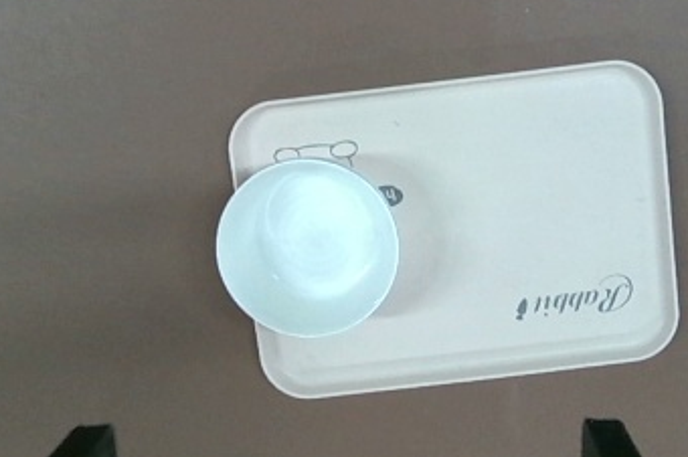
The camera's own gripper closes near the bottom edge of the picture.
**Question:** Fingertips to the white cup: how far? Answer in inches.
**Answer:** 15.6 inches

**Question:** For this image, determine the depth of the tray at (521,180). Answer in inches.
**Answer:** 22.1 inches

